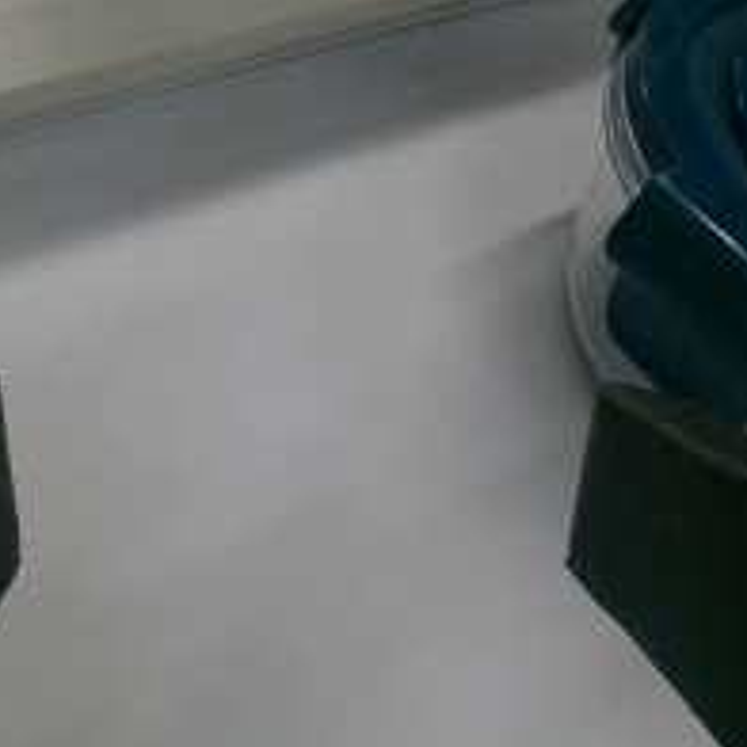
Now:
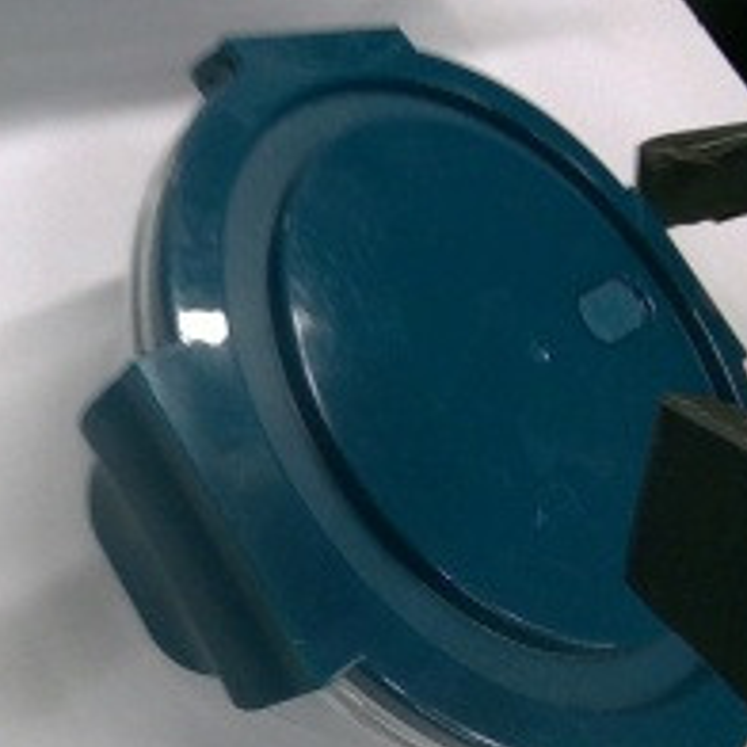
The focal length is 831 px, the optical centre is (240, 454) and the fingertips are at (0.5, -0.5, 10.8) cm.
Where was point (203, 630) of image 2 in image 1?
[745, 374]
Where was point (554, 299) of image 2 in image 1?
out of view
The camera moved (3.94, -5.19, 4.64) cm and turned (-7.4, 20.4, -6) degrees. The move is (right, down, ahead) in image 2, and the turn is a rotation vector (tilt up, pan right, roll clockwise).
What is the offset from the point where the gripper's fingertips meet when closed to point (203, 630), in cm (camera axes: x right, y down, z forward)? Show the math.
Match in image 1: (745, 374)
Lens distortion: small
With the camera's turn undone = (745, 374) rotated by (7.4, -20.4, 6) degrees = (415, 314)
Parallax in y = 314 − 630 = -316 px
Pixels from centre = 314 − 454 = -140 px
Depth = (focal length × move down − pixels from centre × move ahead) / parallax = (831 × (-5.19) − (-140) × 4.64) / (-316) = (-4312.89 − (-649.6)) / (-316) = -3663.29 / (-316) = 11.6 cm
Right of the camera = (x − centre x) × depth / focal length = (203 − 240) × 11.6 / 831 = -0.5 cm
Down from the camera = (y − centre y) × depth / focal length = (630 − 454) × 11.6 / 831 = 2.5 cm
Offset = (right, down, depth) − fingertips = (-0.5, 2.5, 11.6) − (0.5, -0.5, 10.8) = (-1.0, 3.0, 0.8) cm
If I closed now, would that point be between the fingertips? no
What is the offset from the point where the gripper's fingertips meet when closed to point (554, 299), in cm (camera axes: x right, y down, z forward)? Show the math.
Match in image 1: out of view, so can't triangulate
Depth ≈ 16.0 cm
Right of the camera = (x − centre x) × depth / focal length = (554 − 240) × 16.0 / 831 = 6.0 cm
Down from the camera = (y − centre y) × depth / focal length = (299 − 454) × 16.0 / 831 = -3.0 cm
Offset = (right, down, depth) − fingertips = (6.0, -3.0, 16.0) − (0.5, -0.5, 10.8) = (5.5, -2.5, 5.2) cm
If I closed now, would that point be between the fingertips? no
